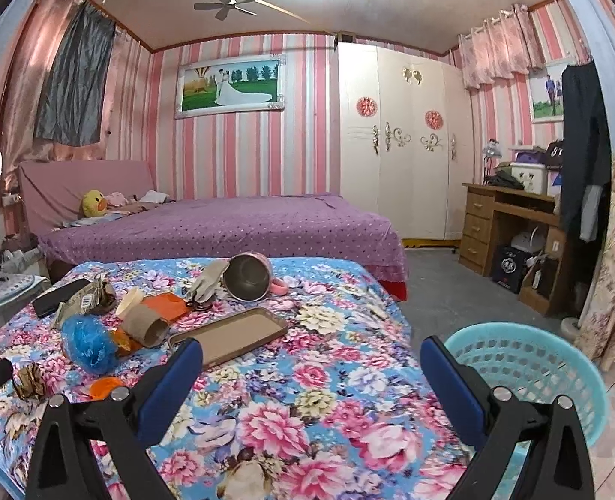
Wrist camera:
How far is the spot at pixel (412,47) from where the picture was taken? Reply in plain English.
Approximately 2543 mm.
Estimate depth: the spot at pixel (335,332). Reply in plain English.
It's roughly 320 mm from the lens.
How far into the scene is the spot at pixel (259,322), counting from the camera? Reply in plain English.
346 mm.
Out of the spot at pixel (224,368) and the spot at pixel (304,56), which is closer in? Reply in plain English.
The spot at pixel (224,368), by the look of it.
